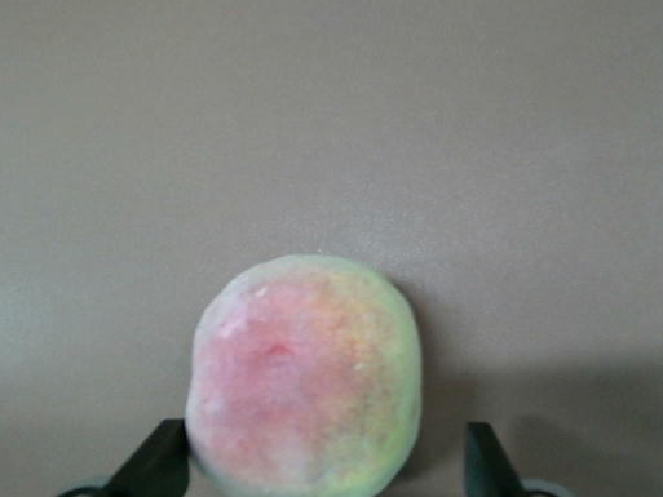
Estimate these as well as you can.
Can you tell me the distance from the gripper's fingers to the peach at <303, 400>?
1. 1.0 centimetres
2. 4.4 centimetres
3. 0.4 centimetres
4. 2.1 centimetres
2. 4.4 centimetres
